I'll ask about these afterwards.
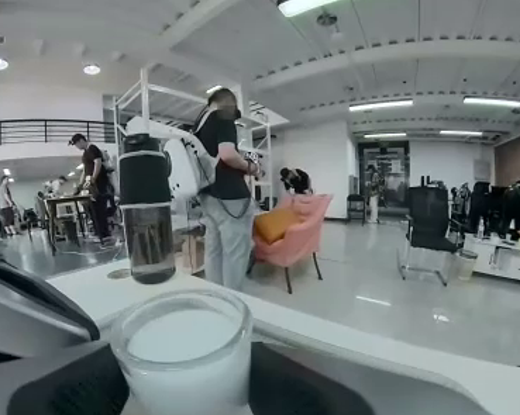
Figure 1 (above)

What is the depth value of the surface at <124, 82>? Roughly 20.7 feet from the viewpoint.
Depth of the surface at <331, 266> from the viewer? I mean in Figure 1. It's 8.6 feet away.
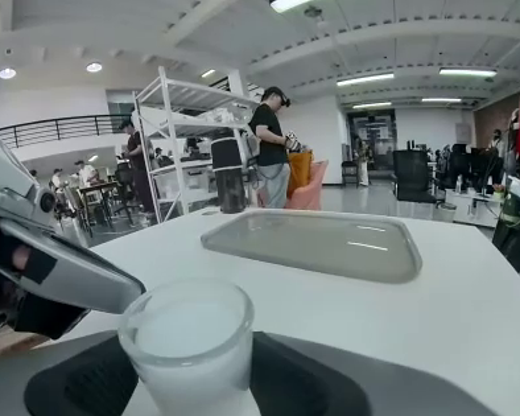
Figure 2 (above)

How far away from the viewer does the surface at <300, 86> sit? I'd estimate 17.6 feet.
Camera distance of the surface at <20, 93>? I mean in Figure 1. It's 11.8 feet away.
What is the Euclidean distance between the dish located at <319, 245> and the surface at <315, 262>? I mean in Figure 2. My estimate is 0.2 feet.
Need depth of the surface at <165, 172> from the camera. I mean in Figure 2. The camera is 6.9 feet from the surface at <165, 172>.
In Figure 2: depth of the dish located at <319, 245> It's roughly 1.1 feet from the lens.
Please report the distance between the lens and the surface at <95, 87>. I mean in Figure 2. 17.8 feet, roughly.
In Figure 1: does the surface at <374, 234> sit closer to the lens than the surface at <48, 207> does Nope.
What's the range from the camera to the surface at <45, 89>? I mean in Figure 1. Depth: 14.1 feet.
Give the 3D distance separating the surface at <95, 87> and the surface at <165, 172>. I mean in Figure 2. 24.1 feet or so.
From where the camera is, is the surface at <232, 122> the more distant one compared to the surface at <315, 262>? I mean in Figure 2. Yep.
